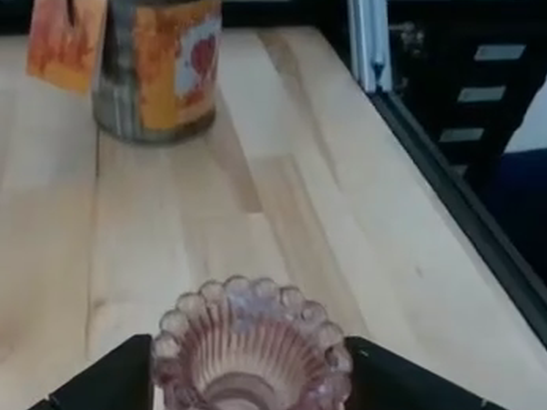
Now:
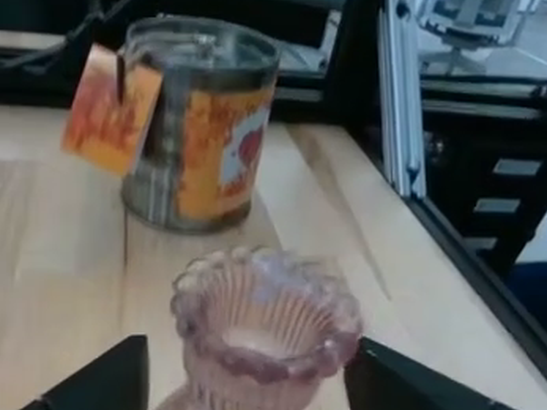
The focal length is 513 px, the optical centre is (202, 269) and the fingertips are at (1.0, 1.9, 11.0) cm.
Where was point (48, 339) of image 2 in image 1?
[30, 247]
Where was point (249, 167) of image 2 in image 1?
[206, 76]
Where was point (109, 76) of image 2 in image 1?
out of view
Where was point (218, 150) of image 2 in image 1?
[170, 62]
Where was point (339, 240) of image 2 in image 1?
[296, 136]
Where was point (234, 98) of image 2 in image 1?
[178, 9]
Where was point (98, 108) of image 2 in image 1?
[54, 31]
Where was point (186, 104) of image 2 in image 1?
[133, 20]
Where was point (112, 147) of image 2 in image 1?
[72, 68]
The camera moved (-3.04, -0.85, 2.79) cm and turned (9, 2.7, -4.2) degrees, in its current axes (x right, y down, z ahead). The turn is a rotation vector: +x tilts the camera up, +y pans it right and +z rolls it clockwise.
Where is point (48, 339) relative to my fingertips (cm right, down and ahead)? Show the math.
Match in image 1: (30, 247)
Lens distortion: small
Corrected for the turn = (30, 247) rotated by (-9, -2.7, 4.2) degrees = (1, 314)
Parallax in x = 1 - 48 = -47 px
Pixels from centre = 1 - 202 = -201 px
Depth = (focal length × move right - pixels from centre × move ahead) / parallax = (513 × (-3.04) - (-201) × 2.79) / (-47) = (-1559.52 - (-560.79)) / (-47) = -998.73 / (-47) = 21.2 cm
Right of the camera = (x - centre x) × depth / focal length = (48 - 202) × 21.2 / 513 = -6.4 cm
Down from the camera = (y - centre y) × depth / focal length = (339 - 269) × 21.2 / 513 = 2.9 cm
Offset = (right, down, depth) - fingertips = (-6.4, 2.9, 21.2) - (1.0, 1.9, 11.0) = (-7.4, 1.0, 10.2) cm
Between the fingers? no
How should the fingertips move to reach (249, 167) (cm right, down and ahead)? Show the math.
Match in image 1: (206, 76)
Lens distortion: small
Corrected for the turn = (206, 76) rotated by (-9, -2.7, 4.2) degrees = (193, 163)
Parallax in x = 193 - 249 = -56 px
Pixels from centre = 193 - 202 = -9 px
Depth = (focal length × move right - pixels from centre × move ahead) / parallax = (513 × (-3.04) - (-9) × 2.79) / (-56) = (-1559.52 - (-25.11)) / (-56) = -1534.41 / (-56) = 27.4 cm
Right of the camera = (x - centre x) × depth / focal length = (249 - 202) × 27.4 / 513 = 2.5 cm
Down from the camera = (y - centre y) × depth / focal length = (167 - 269) × 27.4 / 513 = -5.4 cm
Offset = (right, down, depth) - fingertips = (2.5, -5.4, 27.4) - (1.0, 1.9, 11.0) = (1.5, -7.3, 16.4) cm
Between the fingers? no
